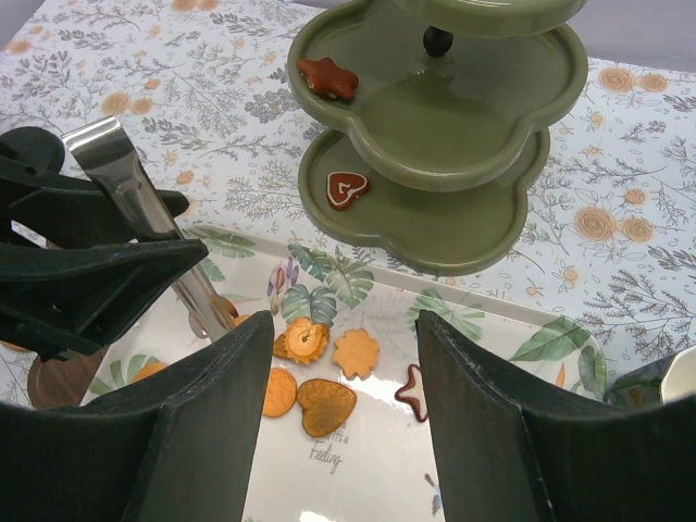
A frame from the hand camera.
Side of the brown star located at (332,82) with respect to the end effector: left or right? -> Left
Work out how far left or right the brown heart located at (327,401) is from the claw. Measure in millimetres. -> 17 millimetres left
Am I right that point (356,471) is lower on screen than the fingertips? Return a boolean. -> True
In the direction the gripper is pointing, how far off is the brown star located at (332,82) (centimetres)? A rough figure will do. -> 24 centimetres
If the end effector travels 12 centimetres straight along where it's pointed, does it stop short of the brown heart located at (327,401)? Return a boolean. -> False
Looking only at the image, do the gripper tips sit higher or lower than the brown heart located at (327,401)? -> Higher
